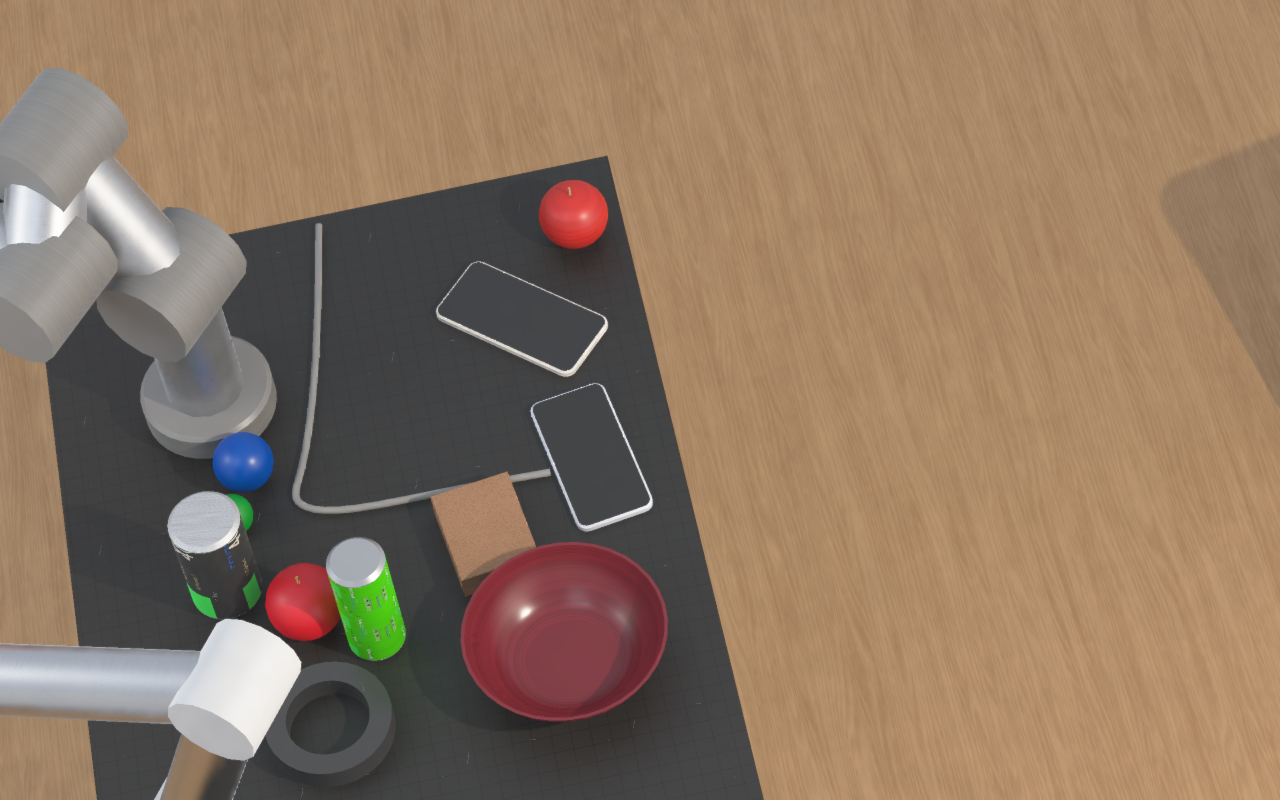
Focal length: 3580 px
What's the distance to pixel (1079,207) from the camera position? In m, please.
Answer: Approximately 4.59 m
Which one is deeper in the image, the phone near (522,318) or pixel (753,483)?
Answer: Pixel (753,483)
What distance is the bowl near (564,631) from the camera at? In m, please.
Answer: Approximately 3.25 m
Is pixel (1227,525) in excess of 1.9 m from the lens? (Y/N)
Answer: Y
